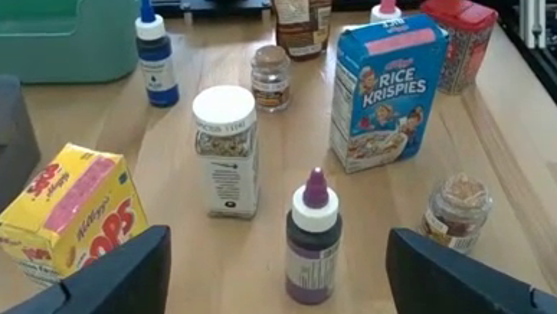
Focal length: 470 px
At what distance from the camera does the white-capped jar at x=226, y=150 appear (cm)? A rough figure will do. Approximately 34 centimeters
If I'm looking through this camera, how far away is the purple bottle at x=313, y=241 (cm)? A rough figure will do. Approximately 29 centimeters
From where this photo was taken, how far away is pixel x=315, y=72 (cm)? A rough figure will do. Approximately 55 centimeters
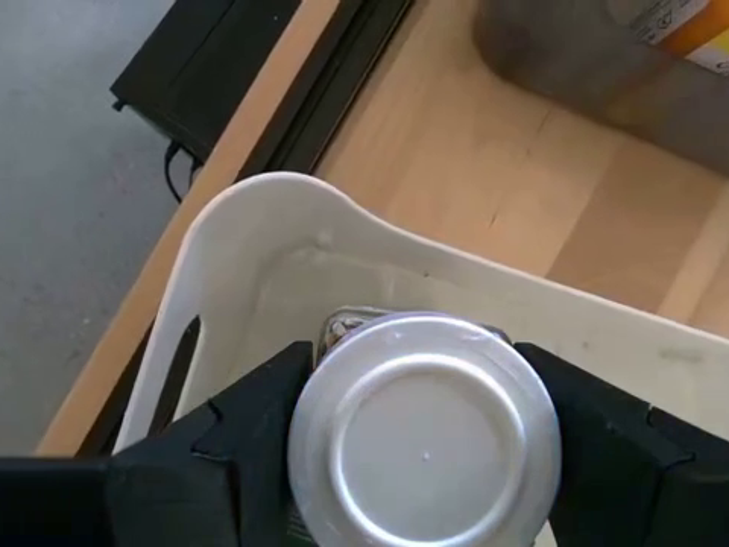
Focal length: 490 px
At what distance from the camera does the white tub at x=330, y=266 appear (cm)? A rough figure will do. Approximately 18 centimeters
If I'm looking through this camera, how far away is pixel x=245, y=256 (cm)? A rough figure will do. Approximately 15 centimeters
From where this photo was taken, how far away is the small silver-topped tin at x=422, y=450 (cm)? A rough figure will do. Approximately 8 centimeters
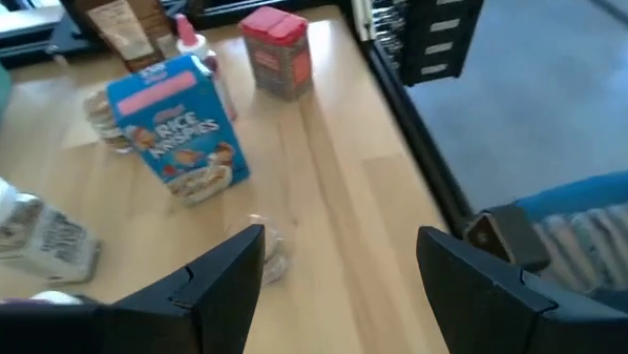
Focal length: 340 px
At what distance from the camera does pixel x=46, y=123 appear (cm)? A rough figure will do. Approximately 42 centimeters
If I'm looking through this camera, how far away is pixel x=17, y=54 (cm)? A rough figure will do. Approximately 48 centimeters
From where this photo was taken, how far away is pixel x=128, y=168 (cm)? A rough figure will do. Approximately 36 centimeters
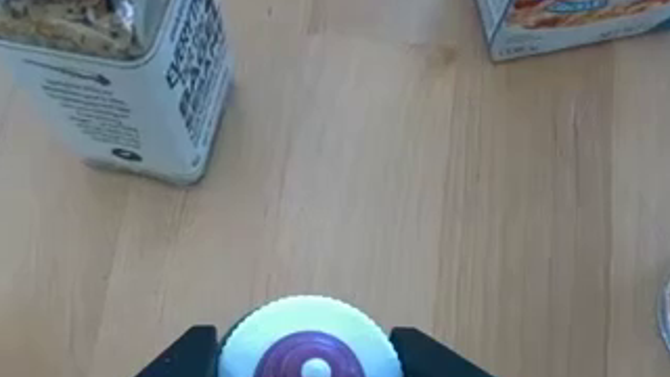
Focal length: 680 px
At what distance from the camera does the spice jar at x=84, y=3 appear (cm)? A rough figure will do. Approximately 12 centimeters
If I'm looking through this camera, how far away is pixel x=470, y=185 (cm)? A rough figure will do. Approximately 21 centimeters
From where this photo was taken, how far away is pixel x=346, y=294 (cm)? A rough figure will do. Approximately 20 centimeters
